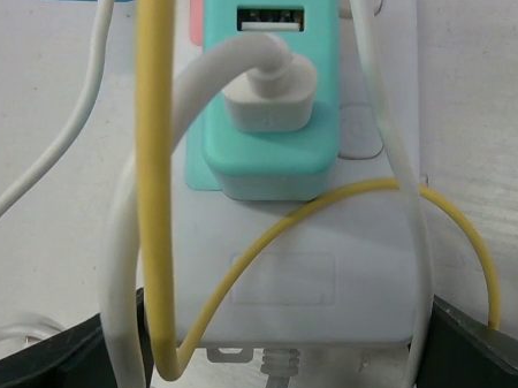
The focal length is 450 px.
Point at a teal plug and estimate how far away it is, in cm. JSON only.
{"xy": [291, 2], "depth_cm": 8.5}
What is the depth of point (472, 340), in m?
0.099
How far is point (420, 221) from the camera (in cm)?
12.0
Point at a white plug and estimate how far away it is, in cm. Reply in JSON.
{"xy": [265, 100], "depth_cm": 7.6}
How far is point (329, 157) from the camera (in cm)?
8.6
